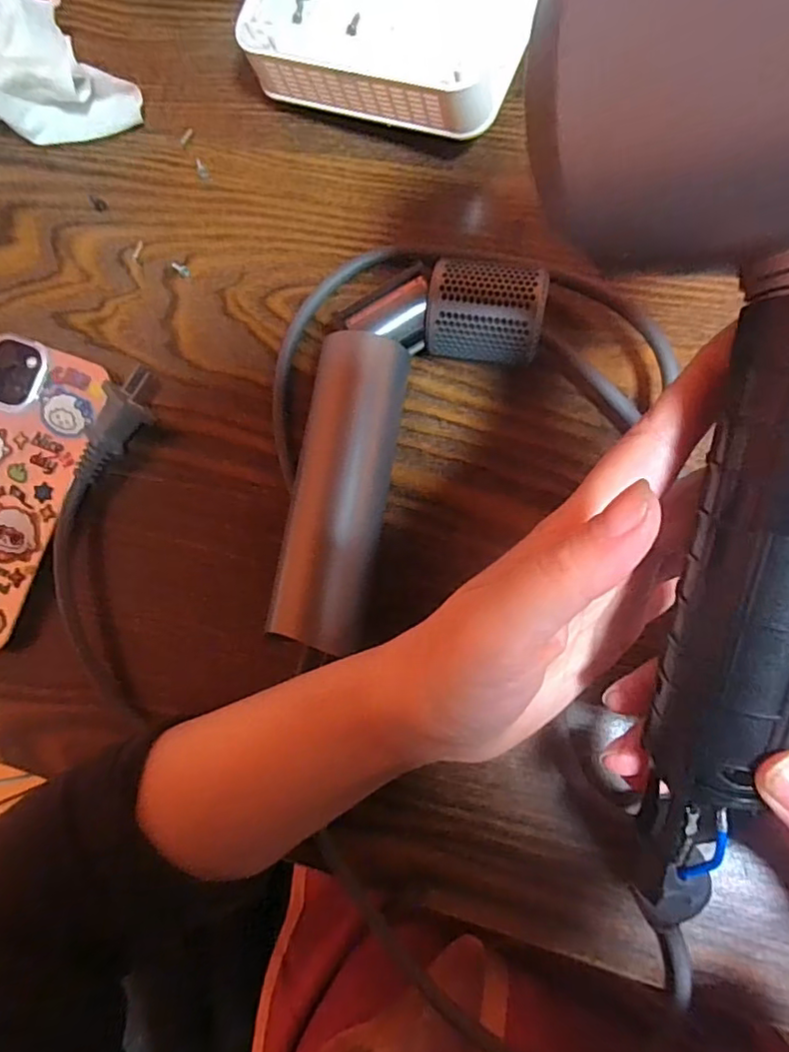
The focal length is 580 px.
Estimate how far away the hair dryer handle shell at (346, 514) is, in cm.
23.9
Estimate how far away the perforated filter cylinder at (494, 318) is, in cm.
23.8
